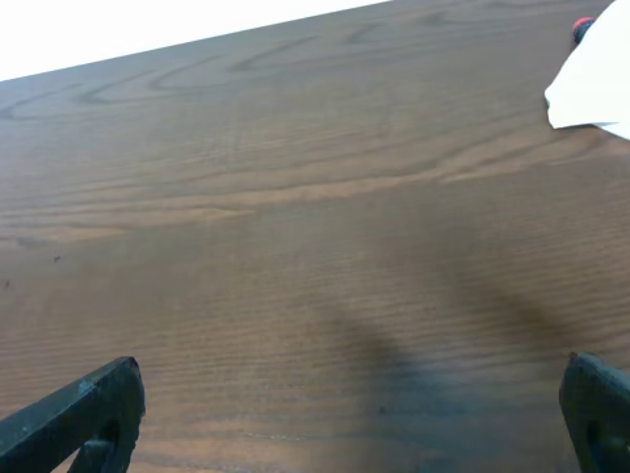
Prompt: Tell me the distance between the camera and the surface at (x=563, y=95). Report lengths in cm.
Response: Its depth is about 32.9 cm.

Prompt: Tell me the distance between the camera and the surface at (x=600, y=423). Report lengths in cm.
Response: Its depth is about 7.8 cm.

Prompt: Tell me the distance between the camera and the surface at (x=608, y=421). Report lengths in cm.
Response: Its depth is about 7.5 cm.

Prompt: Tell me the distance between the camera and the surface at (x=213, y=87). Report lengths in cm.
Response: Its depth is about 47.1 cm.

